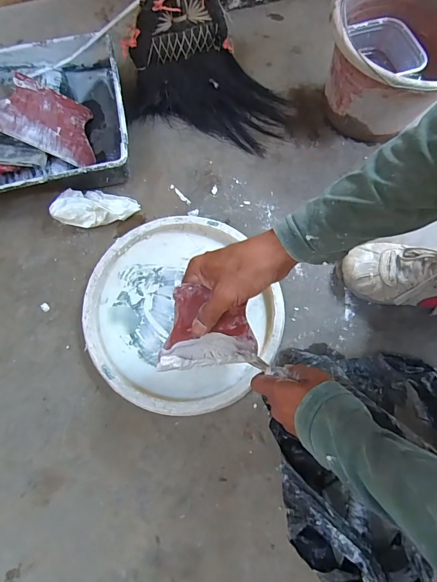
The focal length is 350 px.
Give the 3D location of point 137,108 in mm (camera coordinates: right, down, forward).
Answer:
(-148, -332, 616)

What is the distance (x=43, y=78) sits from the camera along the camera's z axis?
59.7cm

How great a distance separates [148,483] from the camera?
48.1cm

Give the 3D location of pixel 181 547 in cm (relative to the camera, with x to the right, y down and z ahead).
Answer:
(-4.9, 32.9, 46.2)

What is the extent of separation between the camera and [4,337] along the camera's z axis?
1.691 ft

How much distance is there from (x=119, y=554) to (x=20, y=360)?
0.29 m

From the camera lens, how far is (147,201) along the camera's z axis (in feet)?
1.94

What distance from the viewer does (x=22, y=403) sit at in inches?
19.42

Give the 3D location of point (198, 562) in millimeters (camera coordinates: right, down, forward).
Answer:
(-26, 344, 460)

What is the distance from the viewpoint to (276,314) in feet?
1.75

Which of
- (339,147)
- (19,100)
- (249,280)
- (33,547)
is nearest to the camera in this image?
(249,280)

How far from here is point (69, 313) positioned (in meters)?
0.54

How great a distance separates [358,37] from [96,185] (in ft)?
1.62

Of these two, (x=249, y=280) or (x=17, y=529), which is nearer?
(x=249, y=280)

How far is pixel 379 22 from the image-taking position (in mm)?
554

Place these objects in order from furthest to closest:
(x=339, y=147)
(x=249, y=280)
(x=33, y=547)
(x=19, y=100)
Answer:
(x=339, y=147) > (x=19, y=100) > (x=33, y=547) > (x=249, y=280)

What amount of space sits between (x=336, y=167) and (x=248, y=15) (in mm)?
391

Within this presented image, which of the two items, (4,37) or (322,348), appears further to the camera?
(4,37)

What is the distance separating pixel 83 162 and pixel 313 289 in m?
0.44

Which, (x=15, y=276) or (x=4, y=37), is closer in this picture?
(x=15, y=276)

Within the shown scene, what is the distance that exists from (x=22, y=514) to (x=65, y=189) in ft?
1.56

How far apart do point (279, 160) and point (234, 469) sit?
507 millimetres

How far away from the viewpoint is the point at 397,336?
0.55 m
